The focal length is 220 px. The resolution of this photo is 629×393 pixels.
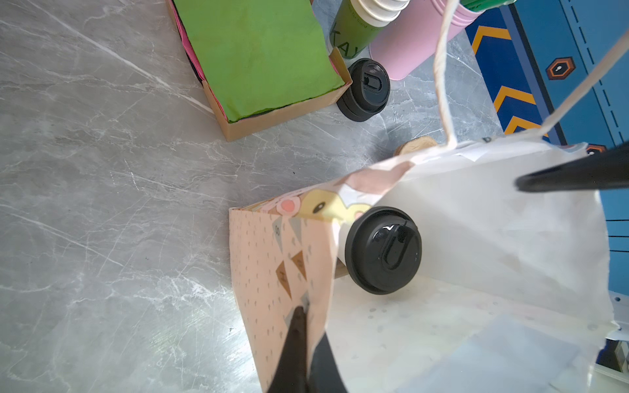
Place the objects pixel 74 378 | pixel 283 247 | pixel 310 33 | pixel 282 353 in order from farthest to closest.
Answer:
pixel 310 33 → pixel 74 378 → pixel 283 247 → pixel 282 353

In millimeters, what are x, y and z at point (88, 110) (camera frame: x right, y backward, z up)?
(-272, -273, 96)

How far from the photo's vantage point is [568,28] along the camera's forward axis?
1.631 feet

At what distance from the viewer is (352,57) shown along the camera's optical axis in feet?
1.349

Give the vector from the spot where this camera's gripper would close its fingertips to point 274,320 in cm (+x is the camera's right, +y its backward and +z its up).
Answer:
(-1.8, -2.5, -1.5)

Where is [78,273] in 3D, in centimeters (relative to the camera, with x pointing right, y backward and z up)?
(-25.9, -25.0, -8.5)

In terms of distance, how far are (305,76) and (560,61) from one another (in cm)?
64.4

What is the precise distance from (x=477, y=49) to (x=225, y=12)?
0.708 meters

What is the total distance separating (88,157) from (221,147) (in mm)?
152

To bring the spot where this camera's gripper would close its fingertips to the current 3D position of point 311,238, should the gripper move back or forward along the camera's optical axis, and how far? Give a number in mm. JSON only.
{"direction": "back", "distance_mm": 18}

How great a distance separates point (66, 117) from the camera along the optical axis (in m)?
0.265

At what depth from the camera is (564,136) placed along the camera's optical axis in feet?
1.763

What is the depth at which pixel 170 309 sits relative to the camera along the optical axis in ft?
0.902

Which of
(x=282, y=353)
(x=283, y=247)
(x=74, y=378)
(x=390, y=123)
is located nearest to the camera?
(x=282, y=353)

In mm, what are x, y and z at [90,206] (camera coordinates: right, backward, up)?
(-257, -261, -14)

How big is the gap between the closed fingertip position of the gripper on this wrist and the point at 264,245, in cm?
5.1

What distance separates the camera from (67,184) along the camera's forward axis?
0.257 meters

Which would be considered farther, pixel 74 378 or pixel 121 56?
pixel 121 56

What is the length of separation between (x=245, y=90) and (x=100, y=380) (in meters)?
0.359

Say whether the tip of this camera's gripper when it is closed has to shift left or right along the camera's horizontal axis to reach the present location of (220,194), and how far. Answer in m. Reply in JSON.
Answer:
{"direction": "left", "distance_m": 0.123}

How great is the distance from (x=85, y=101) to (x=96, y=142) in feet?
0.167

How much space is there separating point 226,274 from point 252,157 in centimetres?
16.2

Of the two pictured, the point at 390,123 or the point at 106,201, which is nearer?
the point at 106,201

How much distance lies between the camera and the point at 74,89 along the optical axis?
27.1cm

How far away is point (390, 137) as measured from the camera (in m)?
0.431

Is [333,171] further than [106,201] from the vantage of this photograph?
Yes

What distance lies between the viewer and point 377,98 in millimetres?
371
